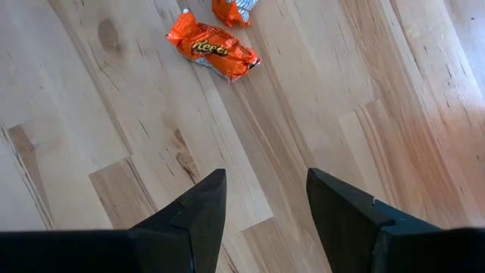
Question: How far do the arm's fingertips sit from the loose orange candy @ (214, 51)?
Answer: From the end effector fingertips to the loose orange candy @ (214, 51) it is 12.8 cm.

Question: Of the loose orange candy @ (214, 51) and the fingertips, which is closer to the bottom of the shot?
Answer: The fingertips are nearer the bottom of the shot than the loose orange candy @ (214, 51).

